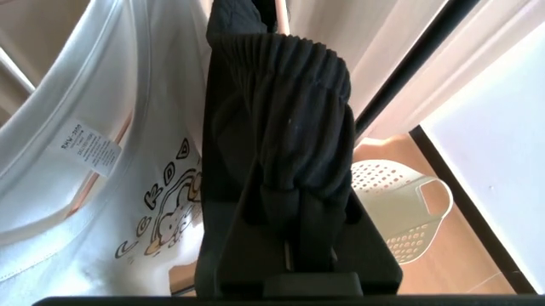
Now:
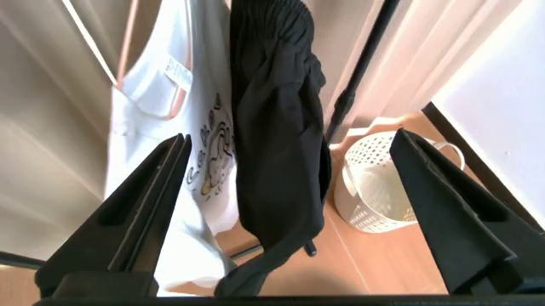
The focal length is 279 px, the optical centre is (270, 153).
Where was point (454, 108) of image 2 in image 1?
[442, 135]
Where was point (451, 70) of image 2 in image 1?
[445, 96]
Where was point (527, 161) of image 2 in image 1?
[511, 200]
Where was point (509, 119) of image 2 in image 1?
[498, 154]
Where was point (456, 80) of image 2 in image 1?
[447, 106]
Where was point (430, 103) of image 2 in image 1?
[418, 126]
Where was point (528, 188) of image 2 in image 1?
[508, 226]
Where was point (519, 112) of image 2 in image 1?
[509, 149]
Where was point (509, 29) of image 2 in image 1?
[509, 63]
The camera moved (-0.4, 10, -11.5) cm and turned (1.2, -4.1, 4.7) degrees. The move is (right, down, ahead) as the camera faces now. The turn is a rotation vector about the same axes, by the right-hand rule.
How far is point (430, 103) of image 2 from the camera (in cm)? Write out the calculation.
Same point in image 1: (418, 126)
Lens distortion: small
With the camera's turn undone = (418, 126) rotated by (-1.2, 4.1, -4.7) degrees = (442, 118)
Disparity in y = 118 - 103 = 15 px
Pixels from centre = 118 - 153 = -35 px
Depth = (focal length * move down - pixels from centre * move ahead) / disparity = (279 * 10 - (-35) * (-11.5)) / 15 = (2790 - 402.5) / 15 = 2387.5 / 15 = 159.2 cm
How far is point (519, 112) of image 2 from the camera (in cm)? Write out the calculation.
Same point in image 1: (509, 149)
Lens distortion: small
With the camera's turn undone = (509, 149) rotated by (-1.2, 4.1, -4.7) degrees = (545, 133)
Disparity in x = 545 - 519 = 26 px
Pixels from centre = 545 - 270 = 275 px
Depth = (focal length * move right - pixels from centre * move ahead) / disparity = (279 * (-0.4) - 275 * (-11.5)) / 26 = (-111.6 - (-3162.5)) / 26 = 3050.9 / 26 = 117.3 cm
